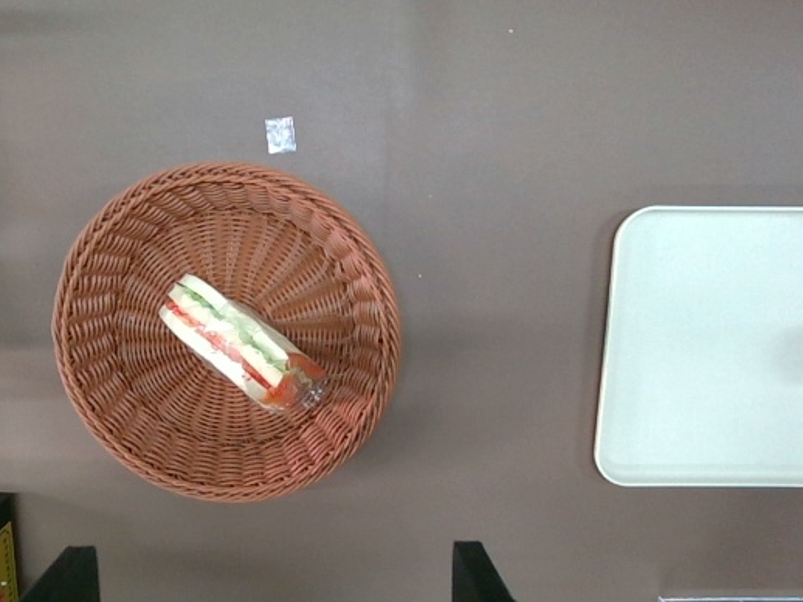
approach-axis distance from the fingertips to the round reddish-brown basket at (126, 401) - 38.6 centimetres
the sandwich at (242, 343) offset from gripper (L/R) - left: 4.3 centimetres
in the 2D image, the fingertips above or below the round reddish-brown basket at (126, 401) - below
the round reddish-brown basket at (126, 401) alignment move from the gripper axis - left: 16.2 centimetres / down: 7.7 centimetres
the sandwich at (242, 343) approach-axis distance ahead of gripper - 30.7 centimetres
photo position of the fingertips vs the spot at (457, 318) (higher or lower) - lower
